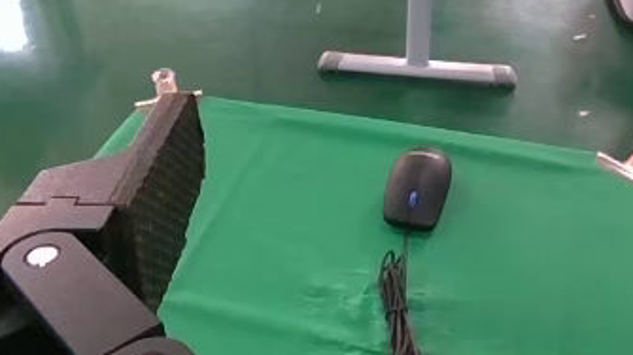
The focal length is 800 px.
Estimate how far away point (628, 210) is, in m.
0.805
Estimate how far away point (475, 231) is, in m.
0.789
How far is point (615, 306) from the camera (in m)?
0.728
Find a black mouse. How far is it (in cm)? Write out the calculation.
Position in the image: (418, 187)
Edges: (409, 232), (425, 148)
Size in the image = sqrt((425 - 409)^2 + (232 - 148)^2) = 86 px
Physical size: about 9.1 cm
Distance from the camera = focal length * physical size / size in the image = 800 * 9.1 / 86 = 84.7 cm
